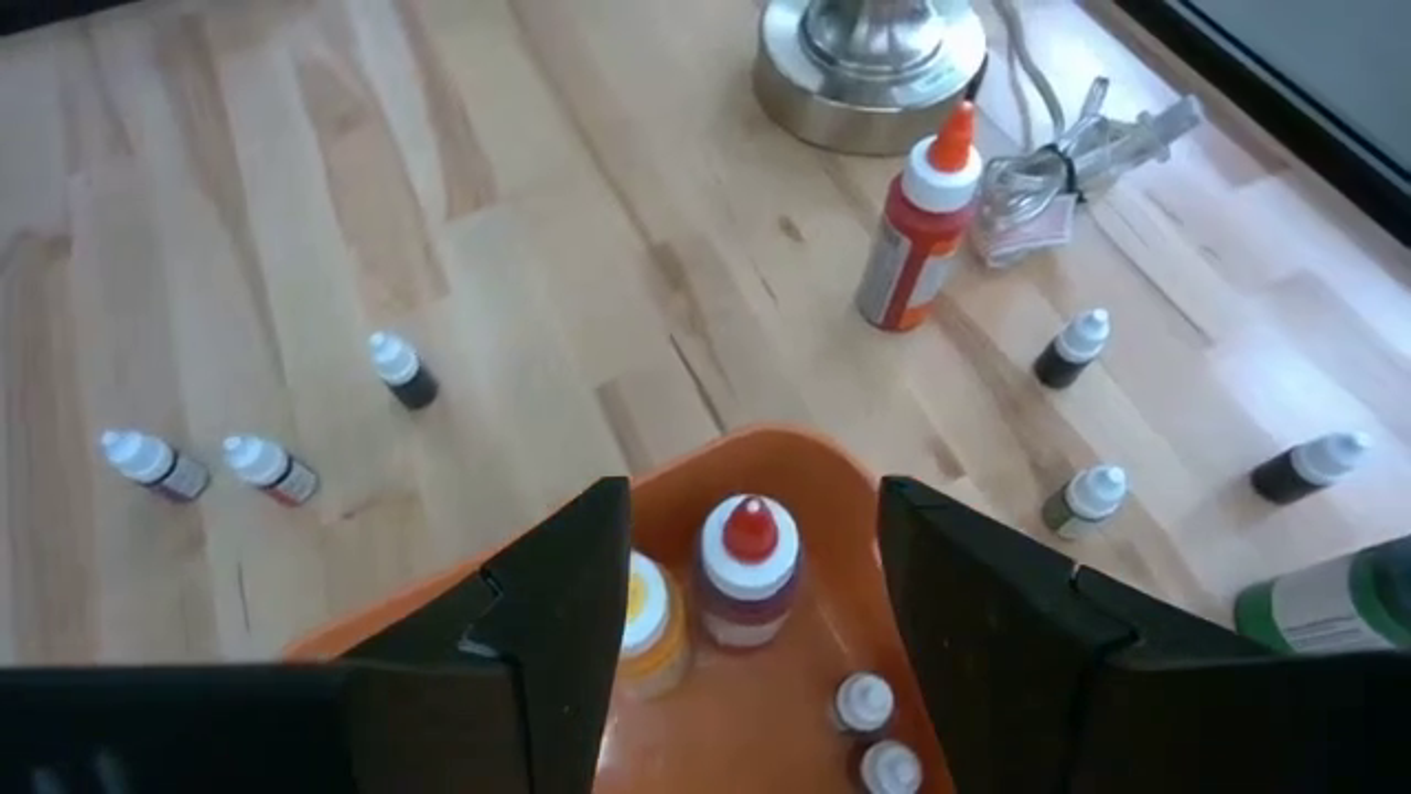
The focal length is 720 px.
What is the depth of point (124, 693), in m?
0.035
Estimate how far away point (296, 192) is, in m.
0.396
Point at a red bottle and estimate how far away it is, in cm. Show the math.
Location: (929, 210)
Edge pixels: (887, 203), (965, 227)
Apparent span = √((965 − 887)² + (227 − 203)²) = 82 px
Real span ≈ 3.2 cm
Distance = focal length × real span / apparent span = 720 × 3.2 / 82 = 28.1 cm
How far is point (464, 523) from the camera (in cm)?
30.6
